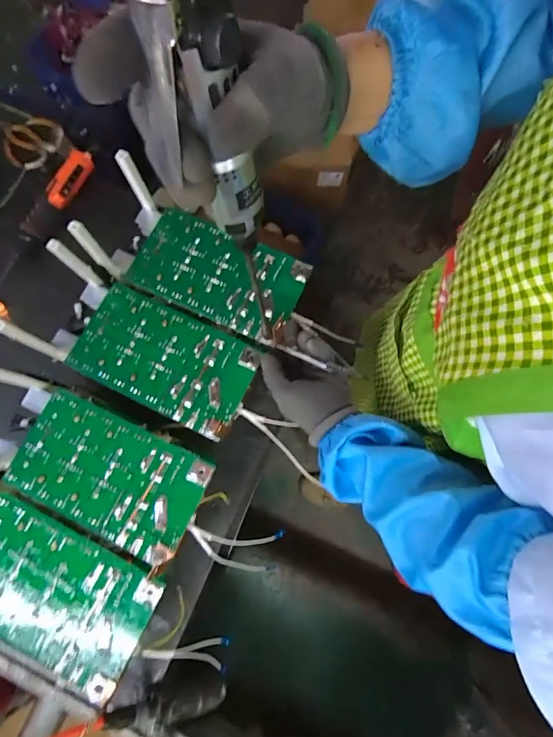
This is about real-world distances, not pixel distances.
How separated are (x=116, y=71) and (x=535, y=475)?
26.8 centimetres

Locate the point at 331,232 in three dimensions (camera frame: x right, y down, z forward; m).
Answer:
(0.206, -0.508, 1.446)

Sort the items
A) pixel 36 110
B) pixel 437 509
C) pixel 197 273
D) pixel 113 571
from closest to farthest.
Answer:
pixel 437 509 → pixel 113 571 → pixel 197 273 → pixel 36 110

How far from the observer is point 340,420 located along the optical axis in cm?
43.2

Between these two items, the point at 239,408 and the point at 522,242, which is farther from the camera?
the point at 239,408

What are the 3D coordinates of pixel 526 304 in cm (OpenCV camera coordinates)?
(13.0, -3.3, 20.1)

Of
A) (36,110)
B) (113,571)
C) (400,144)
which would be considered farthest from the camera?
(36,110)

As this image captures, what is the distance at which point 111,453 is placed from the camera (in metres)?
0.464

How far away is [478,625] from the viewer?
0.929 ft

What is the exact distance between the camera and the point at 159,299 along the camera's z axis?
511 millimetres

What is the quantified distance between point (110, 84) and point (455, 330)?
0.227 metres

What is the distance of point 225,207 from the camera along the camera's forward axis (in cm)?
24.1

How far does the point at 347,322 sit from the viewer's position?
1.583 meters

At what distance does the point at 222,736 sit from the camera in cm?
55.0

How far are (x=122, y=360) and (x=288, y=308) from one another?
22.3 cm

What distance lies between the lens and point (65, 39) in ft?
4.842

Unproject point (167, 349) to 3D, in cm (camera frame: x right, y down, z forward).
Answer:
(-14.0, -2.4, 49.4)

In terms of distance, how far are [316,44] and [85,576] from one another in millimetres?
524

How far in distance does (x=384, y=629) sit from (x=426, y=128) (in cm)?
135.1

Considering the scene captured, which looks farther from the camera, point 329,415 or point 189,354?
point 189,354

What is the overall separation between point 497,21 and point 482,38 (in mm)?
14

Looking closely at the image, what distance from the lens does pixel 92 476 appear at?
45.6 cm

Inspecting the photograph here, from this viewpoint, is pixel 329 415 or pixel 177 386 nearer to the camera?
pixel 329 415
